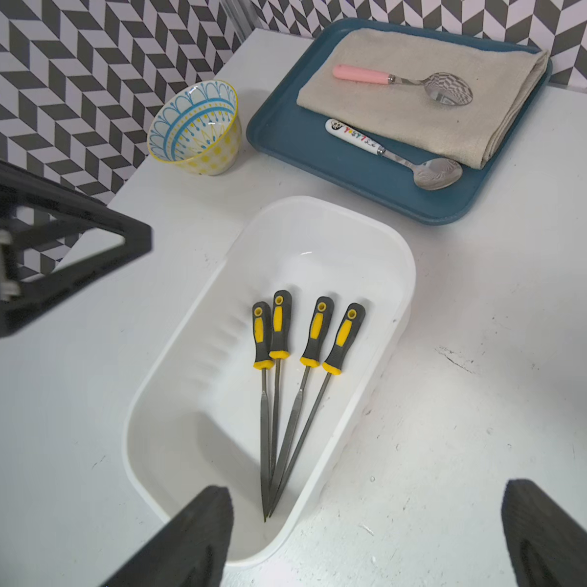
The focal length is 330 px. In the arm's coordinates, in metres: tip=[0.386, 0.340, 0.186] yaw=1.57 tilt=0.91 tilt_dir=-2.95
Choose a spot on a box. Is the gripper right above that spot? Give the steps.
Box: at (405, 265)
Where the gripper would land: (402, 473)
Error right in the picture ~ 0.017 m
Error up in the picture ~ 0.132 m
Picture right, in the arm's axes = (cos(yaw), sin(yaw)) = (cos(1.57), sin(1.57)) = (0.001, 1.000)
Picture up, in the arm's axes = (-sin(yaw), cos(yaw)) = (-1.000, 0.001)
Move = error right * picture right + error up * picture up = 0.017 * (0.001, 1.000) + 0.132 * (-1.000, 0.001) = (-0.132, 0.017) m
Target = tip + move = (0.386, 0.340) + (-0.132, 0.017) = (0.254, 0.357) m
Distance to move = sqrt((-0.132)**2 + 0.017**2) = 0.133 m
Lined up (within 0.02 m)? 0.133 >= 0.02, so no
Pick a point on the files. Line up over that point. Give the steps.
Files: at (313, 333)
Where the gripper would land: (402, 473)
Error right in the picture ~ -0.070 m
Error up in the picture ~ 0.105 m
Picture right, in the arm's axes = (cos(yaw), sin(yaw)) = (cos(1.57), sin(1.57)) = (0.001, 1.000)
Picture up, in the arm's axes = (-sin(yaw), cos(yaw)) = (-1.000, 0.001)
Move = error right * picture right + error up * picture up = -0.070 * (0.001, 1.000) + 0.105 * (-1.000, 0.001) = (-0.105, -0.070) m
Target = tip + move = (0.386, 0.340) + (-0.105, -0.070) = (0.281, 0.270) m
Distance to move = sqrt((-0.105)**2 + (-0.070)**2) = 0.126 m
Lined up already (within 0.02 m)? 0.126 >= 0.02, so no
